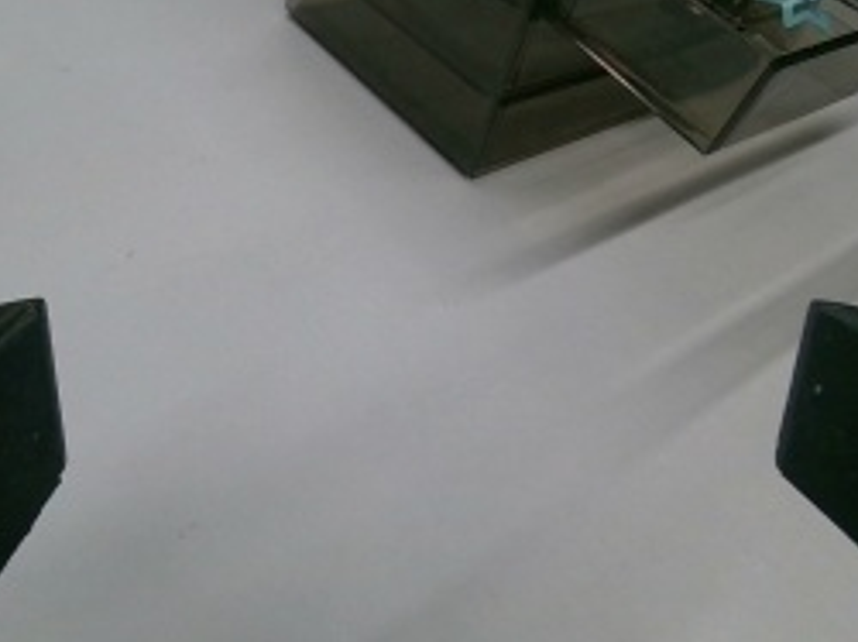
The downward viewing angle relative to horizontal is 47°.
